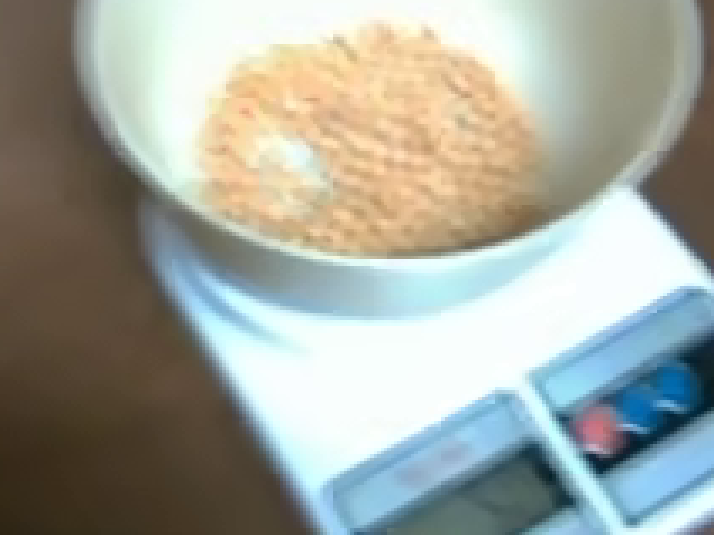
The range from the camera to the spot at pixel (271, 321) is 0.337 m.
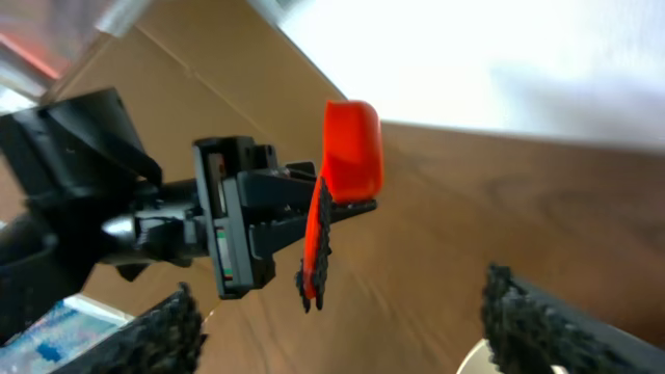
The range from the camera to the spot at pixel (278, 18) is 0.804 m.
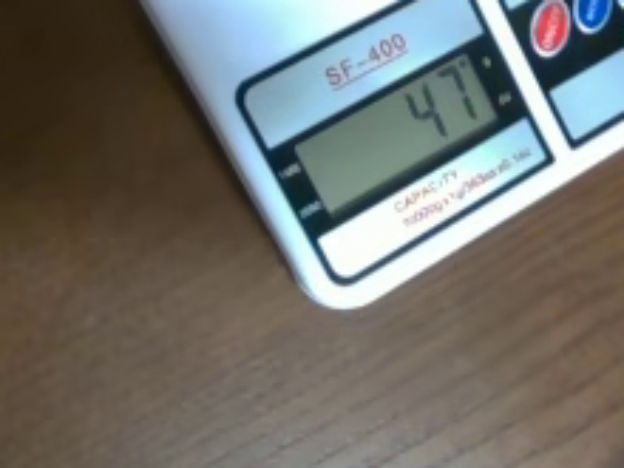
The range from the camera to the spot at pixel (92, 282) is 0.228 m.
